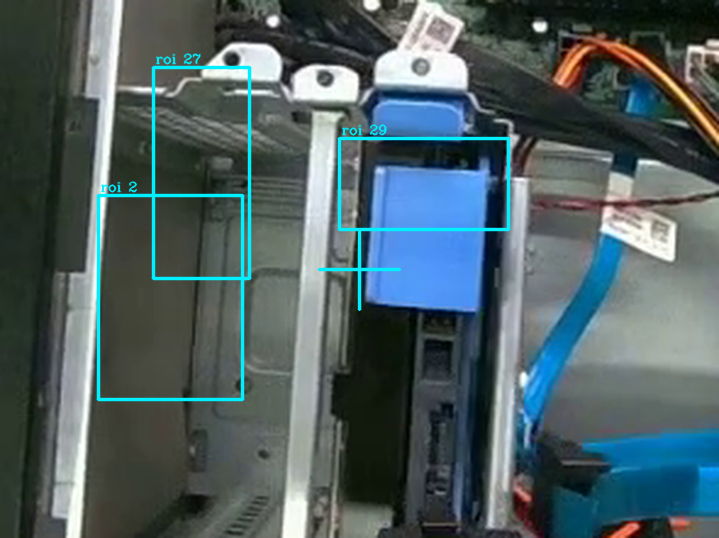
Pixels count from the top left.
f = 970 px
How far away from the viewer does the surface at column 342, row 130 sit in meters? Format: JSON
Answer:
{"value_m": 0.191}
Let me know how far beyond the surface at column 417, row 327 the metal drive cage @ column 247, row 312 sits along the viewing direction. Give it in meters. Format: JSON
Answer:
{"value_m": 0.159}
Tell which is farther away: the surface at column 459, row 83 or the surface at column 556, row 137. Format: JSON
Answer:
{"value": "surface at column 556, row 137"}
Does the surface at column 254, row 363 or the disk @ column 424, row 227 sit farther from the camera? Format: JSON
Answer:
{"value": "surface at column 254, row 363"}
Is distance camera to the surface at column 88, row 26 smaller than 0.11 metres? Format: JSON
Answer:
{"value": false}
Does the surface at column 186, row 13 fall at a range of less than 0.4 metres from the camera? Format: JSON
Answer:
{"value": true}
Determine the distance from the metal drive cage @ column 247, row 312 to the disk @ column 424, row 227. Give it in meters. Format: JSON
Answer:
{"value_m": 0.174}
